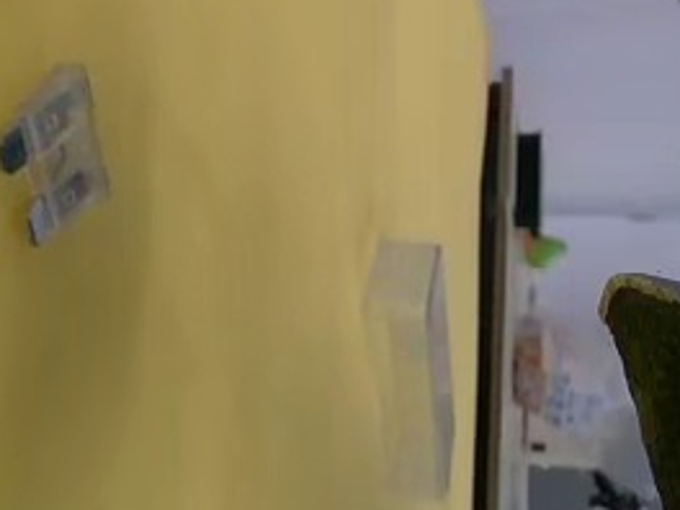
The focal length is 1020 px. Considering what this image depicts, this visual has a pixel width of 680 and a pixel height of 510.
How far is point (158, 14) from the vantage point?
0.162 meters

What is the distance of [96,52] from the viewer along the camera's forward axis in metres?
0.139

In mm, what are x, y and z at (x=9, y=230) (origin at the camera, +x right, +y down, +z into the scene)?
(-38, -3, 114)

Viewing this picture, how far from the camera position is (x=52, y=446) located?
12.2 cm

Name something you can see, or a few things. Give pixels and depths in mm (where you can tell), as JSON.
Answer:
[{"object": "grey fuse", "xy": [57, 158], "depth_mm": 126}, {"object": "clear cover", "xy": [415, 364]}]

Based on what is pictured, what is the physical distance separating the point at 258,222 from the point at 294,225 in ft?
0.102

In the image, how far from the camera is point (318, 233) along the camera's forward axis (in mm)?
270

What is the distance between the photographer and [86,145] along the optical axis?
0.134 metres

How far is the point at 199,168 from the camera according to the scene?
178mm

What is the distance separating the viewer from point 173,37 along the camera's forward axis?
0.168 metres

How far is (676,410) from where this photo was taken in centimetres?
9.5

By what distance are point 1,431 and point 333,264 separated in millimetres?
187

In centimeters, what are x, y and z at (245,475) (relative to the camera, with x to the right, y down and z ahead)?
(-1.9, 4.4, 20.2)
